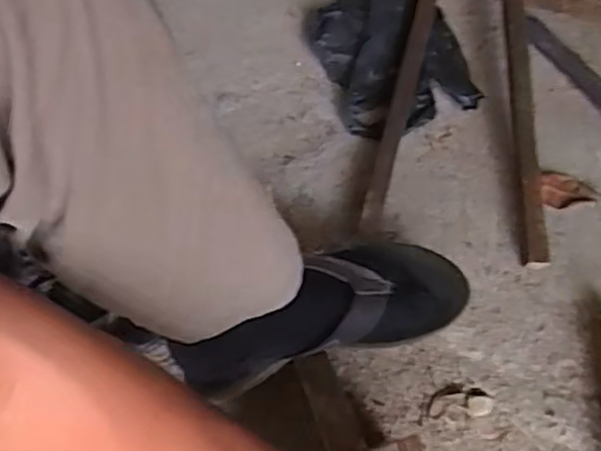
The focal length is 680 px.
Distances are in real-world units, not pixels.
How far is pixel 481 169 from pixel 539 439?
0.939 ft

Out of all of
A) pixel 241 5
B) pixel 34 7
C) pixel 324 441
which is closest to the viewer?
pixel 34 7

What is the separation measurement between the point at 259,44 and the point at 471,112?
0.271m

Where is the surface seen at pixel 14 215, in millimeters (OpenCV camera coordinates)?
(-117, -4, 280)

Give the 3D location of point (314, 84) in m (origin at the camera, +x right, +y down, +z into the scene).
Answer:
(0.017, -0.167, 0.800)

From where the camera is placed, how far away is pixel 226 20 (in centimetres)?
86.8

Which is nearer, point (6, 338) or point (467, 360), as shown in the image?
point (6, 338)

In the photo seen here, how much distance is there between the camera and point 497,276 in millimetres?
686

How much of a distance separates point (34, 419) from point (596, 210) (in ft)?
2.037

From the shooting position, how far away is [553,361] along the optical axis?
647mm

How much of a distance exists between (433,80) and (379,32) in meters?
0.085

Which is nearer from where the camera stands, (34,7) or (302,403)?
(34,7)

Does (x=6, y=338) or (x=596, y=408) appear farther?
(x=596, y=408)

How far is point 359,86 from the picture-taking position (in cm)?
78.0

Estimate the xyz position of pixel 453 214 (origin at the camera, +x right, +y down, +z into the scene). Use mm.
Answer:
(162, -11, 718)

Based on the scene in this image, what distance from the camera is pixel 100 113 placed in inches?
10.43

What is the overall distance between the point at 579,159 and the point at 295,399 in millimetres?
429

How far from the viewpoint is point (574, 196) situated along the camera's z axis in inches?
28.69

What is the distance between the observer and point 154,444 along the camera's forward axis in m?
0.318

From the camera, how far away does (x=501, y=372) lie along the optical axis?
0.652 metres

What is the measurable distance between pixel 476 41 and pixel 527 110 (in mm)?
155

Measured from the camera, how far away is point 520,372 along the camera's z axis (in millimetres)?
649

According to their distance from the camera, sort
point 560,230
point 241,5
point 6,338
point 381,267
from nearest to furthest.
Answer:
point 6,338 < point 381,267 < point 560,230 < point 241,5
